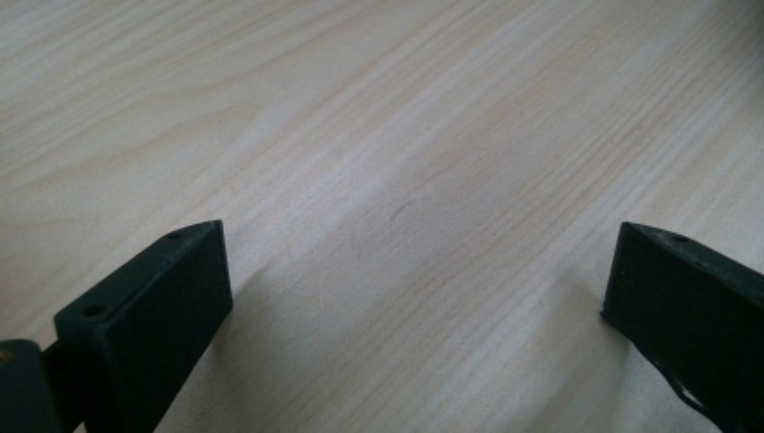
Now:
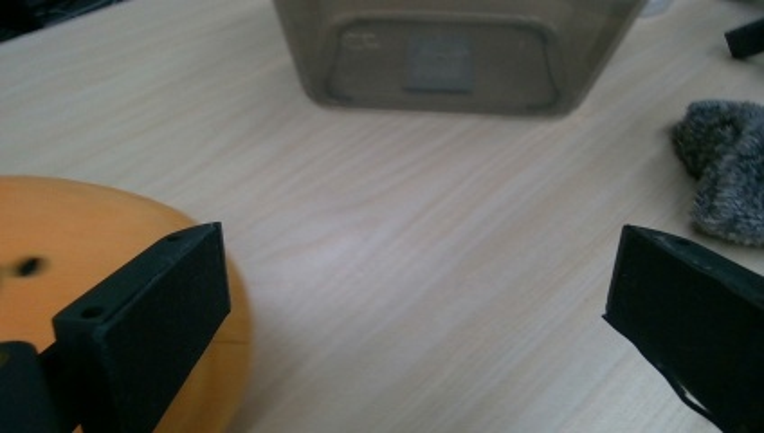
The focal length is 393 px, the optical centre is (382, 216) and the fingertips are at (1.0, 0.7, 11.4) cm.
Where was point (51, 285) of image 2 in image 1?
out of view
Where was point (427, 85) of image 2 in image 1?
out of view
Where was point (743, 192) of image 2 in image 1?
out of view
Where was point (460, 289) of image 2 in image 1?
[399, 219]
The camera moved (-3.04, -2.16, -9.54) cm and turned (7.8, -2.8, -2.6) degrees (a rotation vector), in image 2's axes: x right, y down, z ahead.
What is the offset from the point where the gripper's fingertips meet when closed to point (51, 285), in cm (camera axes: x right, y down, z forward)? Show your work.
Match in image 1: out of view, so can't triangulate
Estimated depth ≈ 9.4 cm
Right of the camera = (x - centre x) × depth / focal length = (51 - 382) × 9.4 / 393 = -7.9 cm
Down from the camera = (y - centre y) × depth / focal length = (285 - 216) × 9.4 / 393 = 1.7 cm
Offset = (right, down, depth) - fingertips = (-7.9, 1.7, 9.4) - (1.0, 0.7, 11.4) = (-8.9, 1.0, -2.0) cm
Is that point where the fingertips would close? no
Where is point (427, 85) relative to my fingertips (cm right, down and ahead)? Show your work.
Match in image 1: out of view, so can't triangulate
Estimated depth ≈ 28.0 cm
Right of the camera = (x - centre x) × depth / focal length = (427 - 382) × 28.0 / 393 = 3.2 cm
Down from the camera = (y - centre y) × depth / focal length = (85 - 216) × 28.0 / 393 = -9.3 cm
Offset = (right, down, depth) - fingertips = (3.2, -9.3, 28.0) - (1.0, 0.7, 11.4) = (2.2, -10.0, 16.6) cm
Is that point where the fingertips would close? no
